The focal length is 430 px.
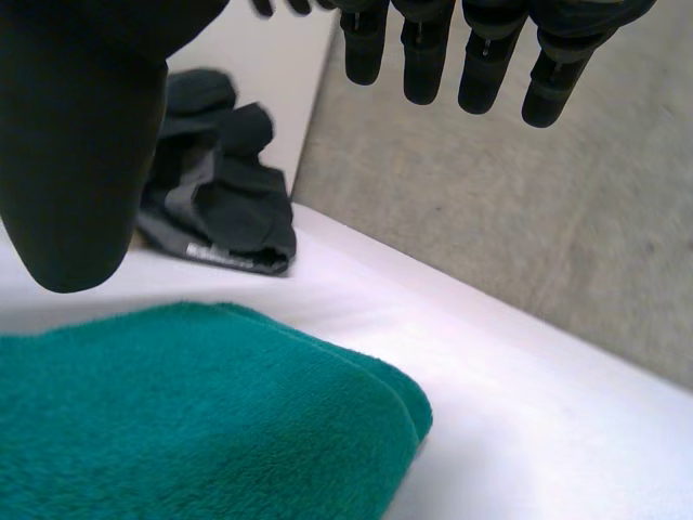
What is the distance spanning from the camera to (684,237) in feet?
1.714

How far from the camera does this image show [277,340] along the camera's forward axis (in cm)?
25.5

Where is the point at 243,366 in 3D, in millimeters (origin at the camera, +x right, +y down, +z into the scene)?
(-53, 58, 226)

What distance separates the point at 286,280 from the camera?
0.483 meters

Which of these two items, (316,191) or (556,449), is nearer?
(556,449)

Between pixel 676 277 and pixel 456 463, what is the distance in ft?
1.464

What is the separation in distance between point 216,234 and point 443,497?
1.108 ft

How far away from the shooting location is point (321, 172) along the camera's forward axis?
924 millimetres

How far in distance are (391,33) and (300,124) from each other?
0.255m

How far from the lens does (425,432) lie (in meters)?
0.269

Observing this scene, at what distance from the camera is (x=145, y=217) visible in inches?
17.74

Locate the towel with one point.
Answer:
[194,423]

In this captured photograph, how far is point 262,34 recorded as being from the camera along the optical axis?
2.579ft

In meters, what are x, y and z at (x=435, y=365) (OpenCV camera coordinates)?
(0.084, 0.099, 0.385)

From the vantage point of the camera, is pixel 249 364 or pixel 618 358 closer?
pixel 249 364

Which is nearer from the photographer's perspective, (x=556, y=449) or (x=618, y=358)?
(x=556, y=449)

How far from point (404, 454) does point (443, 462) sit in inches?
2.27

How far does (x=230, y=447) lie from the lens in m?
0.172
